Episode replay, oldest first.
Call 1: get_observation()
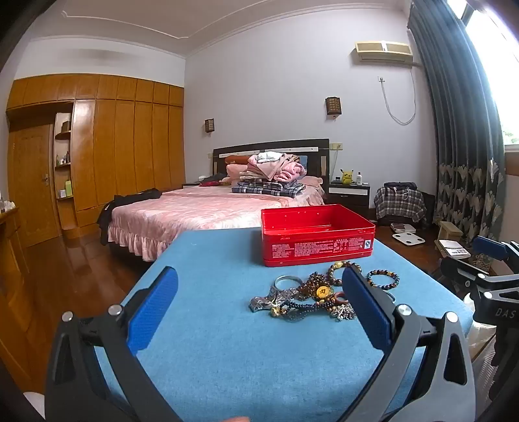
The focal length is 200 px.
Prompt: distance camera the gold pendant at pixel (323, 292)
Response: About 28.5 cm

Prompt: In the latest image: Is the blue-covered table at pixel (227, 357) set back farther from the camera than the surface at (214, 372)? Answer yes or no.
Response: Yes

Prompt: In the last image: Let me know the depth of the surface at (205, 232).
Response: About 63.4 cm

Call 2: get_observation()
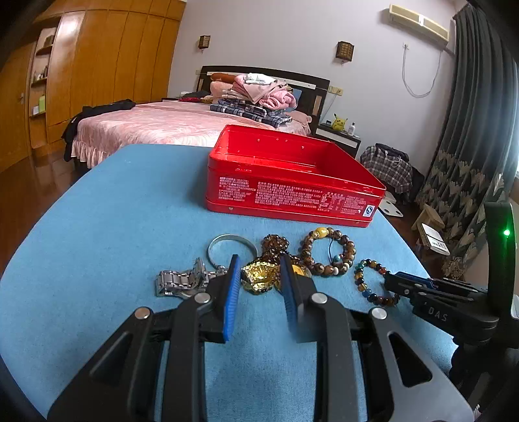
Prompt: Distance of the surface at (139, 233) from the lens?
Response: About 18.6 cm

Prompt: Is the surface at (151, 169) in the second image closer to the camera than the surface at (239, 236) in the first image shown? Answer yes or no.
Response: Yes

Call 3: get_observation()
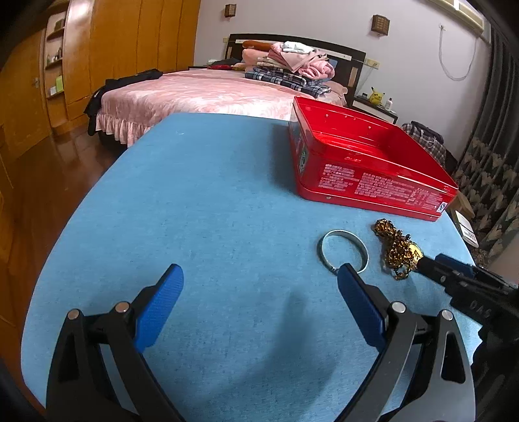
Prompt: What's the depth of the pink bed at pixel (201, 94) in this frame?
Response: About 68.1 cm

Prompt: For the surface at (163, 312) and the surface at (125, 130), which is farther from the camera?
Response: The surface at (125, 130)

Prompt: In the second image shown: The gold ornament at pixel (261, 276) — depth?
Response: About 16.5 cm

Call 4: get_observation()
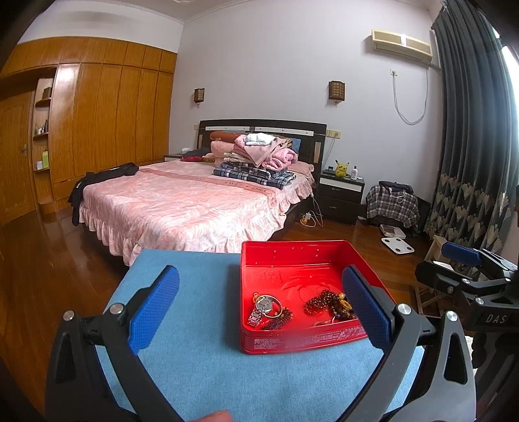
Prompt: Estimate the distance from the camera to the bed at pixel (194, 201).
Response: About 96.4 cm

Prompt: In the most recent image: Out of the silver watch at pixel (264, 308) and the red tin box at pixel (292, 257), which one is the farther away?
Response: The red tin box

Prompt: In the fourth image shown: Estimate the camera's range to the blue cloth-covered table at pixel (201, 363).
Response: About 21.4 cm

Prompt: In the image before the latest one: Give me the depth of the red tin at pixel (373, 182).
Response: About 19.0 cm

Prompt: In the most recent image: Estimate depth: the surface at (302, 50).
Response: About 194.2 cm

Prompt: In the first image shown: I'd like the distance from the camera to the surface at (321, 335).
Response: About 20.5 cm

